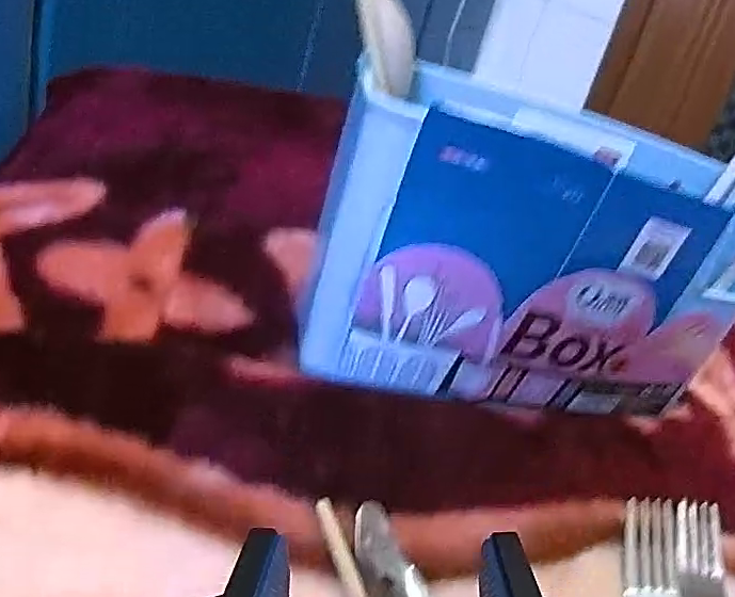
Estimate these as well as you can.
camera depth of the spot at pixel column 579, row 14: 55.0 inches
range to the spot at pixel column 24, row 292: 10.7 inches
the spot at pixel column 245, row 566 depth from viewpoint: 3.9 inches
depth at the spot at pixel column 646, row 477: 9.9 inches
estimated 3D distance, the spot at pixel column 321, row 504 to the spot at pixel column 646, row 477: 5.6 inches
